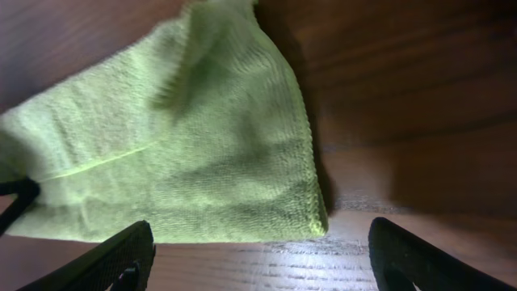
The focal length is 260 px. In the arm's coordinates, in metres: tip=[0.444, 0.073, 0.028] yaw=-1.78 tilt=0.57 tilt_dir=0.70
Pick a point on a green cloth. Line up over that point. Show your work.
Green cloth: pixel (164, 141)
Spot straight below the gripper: (281, 217)
Offset right in the image ≈ -0.071 m
Offset up in the image ≈ 0.032 m
Image right, in the arm's axes = (cos(yaw), sin(yaw)) = (cos(-1.78), sin(-1.78)) = (-0.208, -0.978)
Image up, in the arm's axes = (-sin(yaw), cos(yaw)) = (0.978, -0.208)
Move = offset right × image right + offset up × image up = -0.071 × (-0.208, -0.978) + 0.032 × (0.978, -0.208) = (0.046, 0.063) m
Goal = tip + move = (0.444, 0.073) + (0.046, 0.063) = (0.490, 0.136) m
Length of the move = √(0.046² + 0.063²) = 0.078 m
Lined up before the move (within 0.02 m)? 0.078 ≥ 0.02, so no
